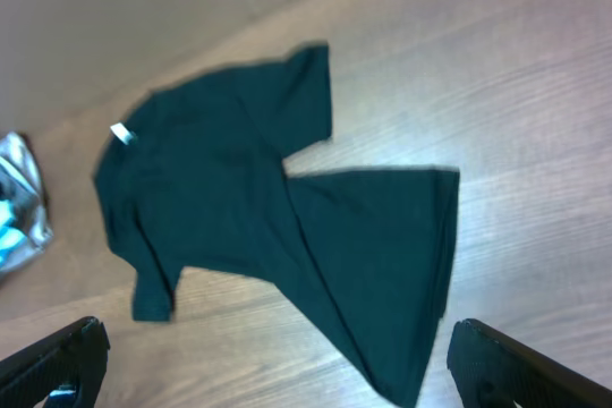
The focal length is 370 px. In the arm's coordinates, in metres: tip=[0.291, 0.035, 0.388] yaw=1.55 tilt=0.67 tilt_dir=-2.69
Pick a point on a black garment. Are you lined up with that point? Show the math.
Black garment: at (342, 236)
Spot straight below the gripper: (386, 278)
Offset right in the picture ≈ -0.054 m
Offset up in the picture ≈ 0.055 m
Picture right, in the arm's axes = (cos(yaw), sin(yaw)) = (cos(1.55), sin(1.55)) = (0.021, 1.000)
Picture up, in the arm's axes = (-sin(yaw), cos(yaw)) = (-1.000, 0.021)
Move = offset right × picture right + offset up × picture up = -0.054 × (0.021, 1.000) + 0.055 × (-1.000, 0.021) = (-0.056, -0.053) m
New position = tip + move = (0.291, 0.035) + (-0.056, -0.053) = (0.235, -0.018) m
Distance to move = √((-0.056)² + (-0.053)²) = 0.077 m
Lined up (within 0.02 m)? 0.077 ≥ 0.02, so no
